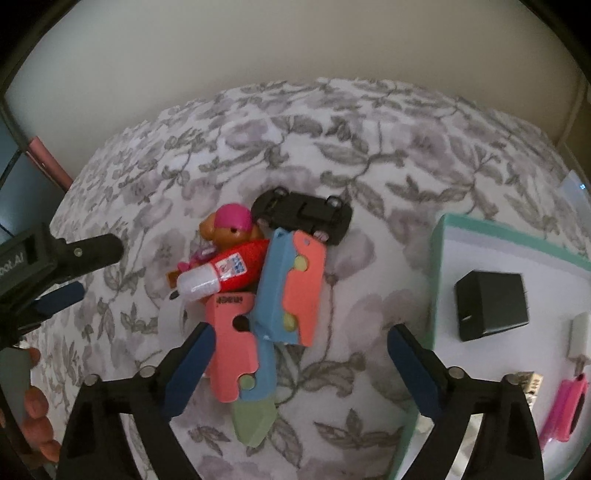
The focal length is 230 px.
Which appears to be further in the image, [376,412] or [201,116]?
[201,116]

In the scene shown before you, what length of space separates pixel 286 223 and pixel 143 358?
0.18 m

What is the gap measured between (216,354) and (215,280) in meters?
0.04

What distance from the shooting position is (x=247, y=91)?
331 millimetres

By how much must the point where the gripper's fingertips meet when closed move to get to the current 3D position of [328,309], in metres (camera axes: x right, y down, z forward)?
(0.018, -0.003, 0.022)

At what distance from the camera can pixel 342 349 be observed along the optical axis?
5.44 inches

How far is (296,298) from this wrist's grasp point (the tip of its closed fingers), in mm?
15

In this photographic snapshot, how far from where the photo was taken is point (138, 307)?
18.0 centimetres

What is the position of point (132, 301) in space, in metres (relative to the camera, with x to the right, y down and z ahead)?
(-0.170, 0.042, 0.184)

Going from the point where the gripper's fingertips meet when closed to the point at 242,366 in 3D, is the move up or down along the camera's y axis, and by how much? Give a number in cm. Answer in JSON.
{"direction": "down", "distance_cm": 2.8}

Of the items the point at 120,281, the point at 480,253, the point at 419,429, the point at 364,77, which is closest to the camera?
the point at 419,429

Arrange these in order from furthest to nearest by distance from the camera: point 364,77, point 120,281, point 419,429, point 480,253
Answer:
point 364,77
point 120,281
point 480,253
point 419,429

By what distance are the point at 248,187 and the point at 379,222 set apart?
12.8 centimetres

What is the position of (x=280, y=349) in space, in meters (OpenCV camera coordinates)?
(-0.013, 0.060, 0.146)

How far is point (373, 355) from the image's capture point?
0.13 m

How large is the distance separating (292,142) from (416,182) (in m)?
0.14

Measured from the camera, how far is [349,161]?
0.20m

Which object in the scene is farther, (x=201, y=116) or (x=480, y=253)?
(x=201, y=116)

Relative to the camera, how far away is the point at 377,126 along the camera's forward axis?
206mm

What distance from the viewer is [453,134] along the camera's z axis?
0.20m

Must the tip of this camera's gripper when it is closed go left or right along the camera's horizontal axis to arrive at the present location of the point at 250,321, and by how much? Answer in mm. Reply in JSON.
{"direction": "left", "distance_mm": 31}

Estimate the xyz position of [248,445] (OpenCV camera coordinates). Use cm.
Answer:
(-3.4, 12.2, 11.0)

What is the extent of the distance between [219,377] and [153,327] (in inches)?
3.90

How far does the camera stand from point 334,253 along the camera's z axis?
0.549ft

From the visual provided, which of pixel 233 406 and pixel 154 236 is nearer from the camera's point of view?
pixel 233 406

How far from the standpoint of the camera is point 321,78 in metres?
0.31

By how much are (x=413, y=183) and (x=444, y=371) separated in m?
0.17
